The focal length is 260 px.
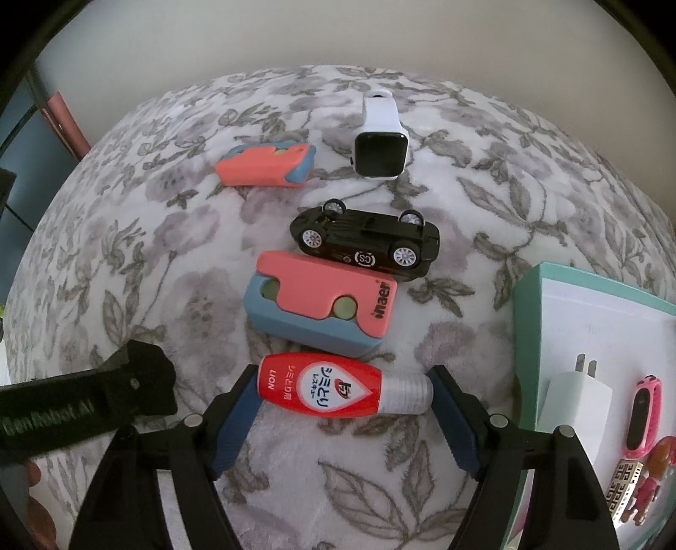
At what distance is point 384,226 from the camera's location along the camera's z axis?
0.12 metres

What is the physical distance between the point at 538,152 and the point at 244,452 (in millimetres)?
337

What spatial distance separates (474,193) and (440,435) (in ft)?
0.49

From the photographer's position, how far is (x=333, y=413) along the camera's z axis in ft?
0.32

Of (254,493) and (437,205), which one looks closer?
(254,493)

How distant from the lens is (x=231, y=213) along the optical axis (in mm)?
162

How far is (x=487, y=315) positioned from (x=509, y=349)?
0.073 feet

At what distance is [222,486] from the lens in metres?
0.10

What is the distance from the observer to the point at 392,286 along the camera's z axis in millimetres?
112

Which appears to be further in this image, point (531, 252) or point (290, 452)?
point (531, 252)

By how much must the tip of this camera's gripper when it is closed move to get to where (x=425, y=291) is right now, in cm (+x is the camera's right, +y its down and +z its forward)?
(4.2, -4.0, 0.2)

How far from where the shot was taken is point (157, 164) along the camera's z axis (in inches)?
8.21

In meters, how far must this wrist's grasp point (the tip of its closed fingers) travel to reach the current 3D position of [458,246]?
0.09

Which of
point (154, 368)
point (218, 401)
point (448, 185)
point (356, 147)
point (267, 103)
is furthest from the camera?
point (267, 103)

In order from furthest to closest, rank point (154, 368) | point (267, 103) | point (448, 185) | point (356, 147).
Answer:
1. point (267, 103)
2. point (448, 185)
3. point (356, 147)
4. point (154, 368)

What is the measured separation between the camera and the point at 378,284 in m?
0.11

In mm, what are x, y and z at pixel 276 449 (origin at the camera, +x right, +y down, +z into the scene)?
(-32, 72, 107)

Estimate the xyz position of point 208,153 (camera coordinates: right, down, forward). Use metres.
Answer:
(-0.122, -0.132, 0.188)

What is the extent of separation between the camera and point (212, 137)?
210 millimetres

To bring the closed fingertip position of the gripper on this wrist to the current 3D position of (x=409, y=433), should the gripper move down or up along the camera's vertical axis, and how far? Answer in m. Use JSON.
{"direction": "down", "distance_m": 0.026}

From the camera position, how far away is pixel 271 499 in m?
0.10

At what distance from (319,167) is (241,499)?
0.21m

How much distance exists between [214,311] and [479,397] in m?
0.15

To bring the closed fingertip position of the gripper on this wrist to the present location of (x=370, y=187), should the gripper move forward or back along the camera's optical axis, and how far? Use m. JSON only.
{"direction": "forward", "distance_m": 0.030}

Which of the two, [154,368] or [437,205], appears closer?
[154,368]

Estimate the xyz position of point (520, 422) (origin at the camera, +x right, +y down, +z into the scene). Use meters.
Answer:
(0.080, 0.056, 0.087)

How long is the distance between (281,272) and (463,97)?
29.6 cm
